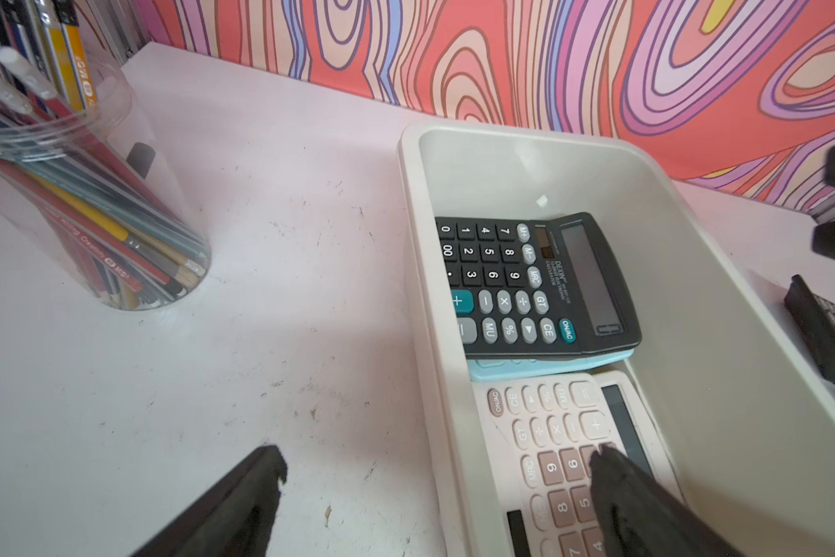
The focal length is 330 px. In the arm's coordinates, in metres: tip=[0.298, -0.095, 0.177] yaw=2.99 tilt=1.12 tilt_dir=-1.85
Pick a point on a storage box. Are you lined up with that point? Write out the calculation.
Storage box: pixel (783, 478)
Going straight down, the gripper lands at: (375, 509)
Error right in the image ≈ 0.220 m
Error up in the image ≈ 0.008 m
Image right, in the arm's axes = (cos(yaw), sin(yaw)) = (cos(2.99), sin(2.99)) = (-0.989, 0.151)
Image up, in the arm's axes = (-sin(yaw), cos(yaw)) = (-0.151, -0.989)
Move = error right · image right + error up · image up = 0.220 · (-0.989, 0.151) + 0.008 · (-0.151, -0.989) = (-0.219, 0.025) m
Target = tip + move = (0.298, -0.095) + (-0.219, 0.025) = (0.079, -0.070) m
Distance to move = √((-0.219)² + 0.025²) = 0.220 m
Lined up (within 0.02 m)? 0.220 ≥ 0.02, so no
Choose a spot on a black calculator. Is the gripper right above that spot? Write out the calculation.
Black calculator: pixel (541, 300)
Going straight down, the gripper lands at: (375, 509)
Error right in the image ≈ 0.102 m
Error up in the image ≈ 0.118 m
Image right, in the arm's axes = (cos(yaw), sin(yaw)) = (cos(2.99), sin(2.99)) = (-0.989, 0.151)
Image up, in the arm's axes = (-sin(yaw), cos(yaw)) = (-0.151, -0.989)
Move = error right · image right + error up · image up = 0.102 · (-0.989, 0.151) + 0.118 · (-0.151, -0.989) = (-0.119, -0.101) m
Target = tip + move = (0.298, -0.095) + (-0.119, -0.101) = (0.179, -0.196) m
Distance to move = √((-0.119)² + (-0.101)²) = 0.156 m
Lined up (within 0.02 m)? 0.156 ≥ 0.02, so no
